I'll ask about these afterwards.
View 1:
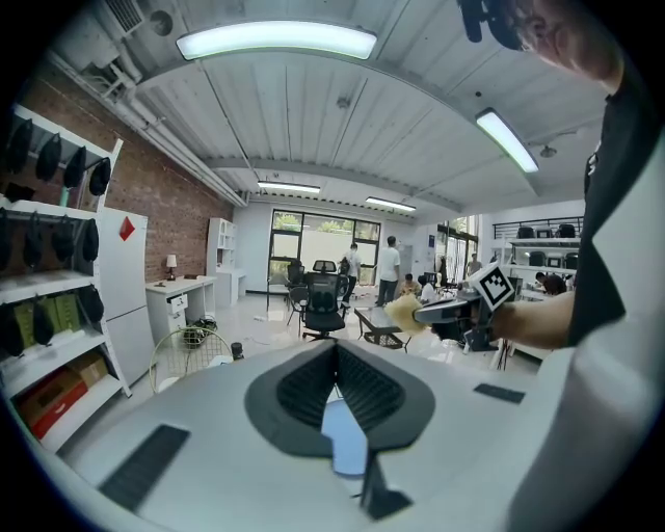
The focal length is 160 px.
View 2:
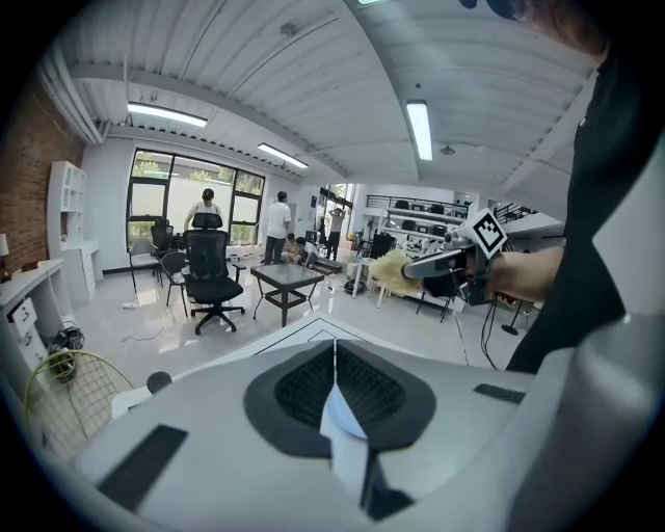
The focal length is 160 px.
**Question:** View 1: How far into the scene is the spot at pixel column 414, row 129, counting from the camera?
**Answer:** 1.44 m

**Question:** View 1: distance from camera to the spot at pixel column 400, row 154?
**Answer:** 2.00 m

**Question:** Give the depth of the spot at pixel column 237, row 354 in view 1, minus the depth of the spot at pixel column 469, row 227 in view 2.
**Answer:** 0.19 m

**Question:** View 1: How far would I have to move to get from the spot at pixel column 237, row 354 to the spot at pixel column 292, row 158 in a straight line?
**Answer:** 2.94 m

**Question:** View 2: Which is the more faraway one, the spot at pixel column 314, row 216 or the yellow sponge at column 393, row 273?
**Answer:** the spot at pixel column 314, row 216

